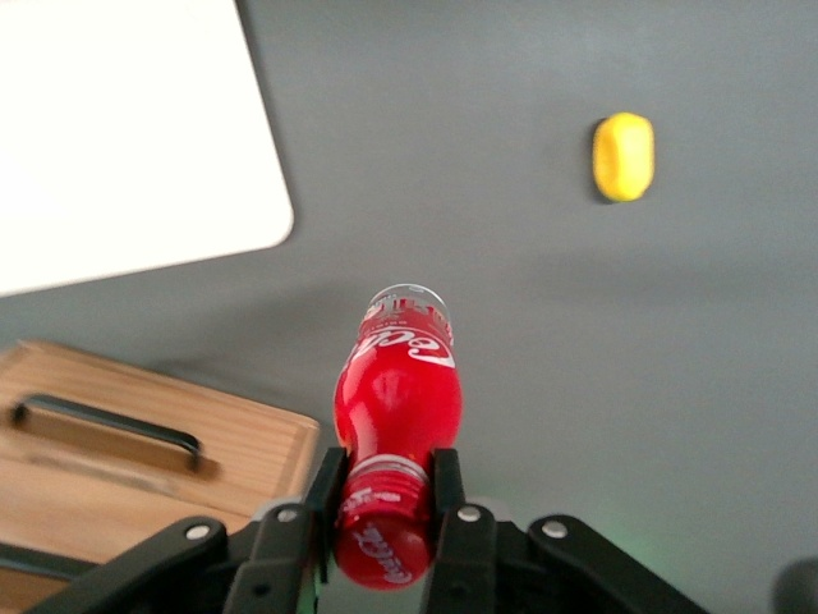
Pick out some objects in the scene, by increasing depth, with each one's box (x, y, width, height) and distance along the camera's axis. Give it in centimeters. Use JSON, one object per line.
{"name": "wooden box", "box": [0, 342, 318, 272], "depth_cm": 40.4}
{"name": "yellow block", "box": [593, 113, 61, 88], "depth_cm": 44.0}
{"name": "white board", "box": [0, 0, 293, 295], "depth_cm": 46.4}

